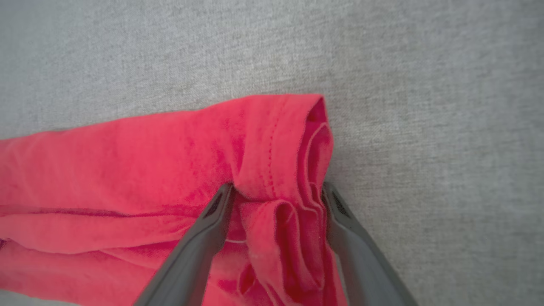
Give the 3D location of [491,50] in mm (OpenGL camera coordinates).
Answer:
(86, 40, -78)

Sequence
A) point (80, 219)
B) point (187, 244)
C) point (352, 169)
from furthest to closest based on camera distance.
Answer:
point (80, 219) > point (352, 169) > point (187, 244)

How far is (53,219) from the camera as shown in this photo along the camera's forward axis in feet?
0.422

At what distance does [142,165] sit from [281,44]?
0.096 metres

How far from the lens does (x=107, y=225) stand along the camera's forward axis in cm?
11.9

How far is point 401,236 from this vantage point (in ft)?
0.277

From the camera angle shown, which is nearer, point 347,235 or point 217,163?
point 347,235

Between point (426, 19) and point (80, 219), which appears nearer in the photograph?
point (426, 19)

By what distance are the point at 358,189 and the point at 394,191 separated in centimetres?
1.4

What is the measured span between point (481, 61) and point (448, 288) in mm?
90

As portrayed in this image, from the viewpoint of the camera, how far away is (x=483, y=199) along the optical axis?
0.076 metres

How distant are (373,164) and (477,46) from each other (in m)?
0.062

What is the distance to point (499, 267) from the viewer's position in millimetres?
75

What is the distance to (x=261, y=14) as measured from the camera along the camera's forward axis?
106 mm

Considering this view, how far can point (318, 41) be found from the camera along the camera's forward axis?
9.7 centimetres

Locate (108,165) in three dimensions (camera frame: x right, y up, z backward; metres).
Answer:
(-0.092, -0.007, -0.118)

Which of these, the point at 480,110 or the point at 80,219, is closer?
the point at 480,110

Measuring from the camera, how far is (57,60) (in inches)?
5.99

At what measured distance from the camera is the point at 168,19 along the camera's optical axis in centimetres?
12.2

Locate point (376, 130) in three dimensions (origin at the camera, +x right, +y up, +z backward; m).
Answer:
(0.044, 0.009, -0.088)

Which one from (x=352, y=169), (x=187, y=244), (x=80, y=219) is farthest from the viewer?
(x=80, y=219)

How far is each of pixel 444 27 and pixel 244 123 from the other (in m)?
0.092

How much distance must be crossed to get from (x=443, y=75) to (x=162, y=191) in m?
0.139
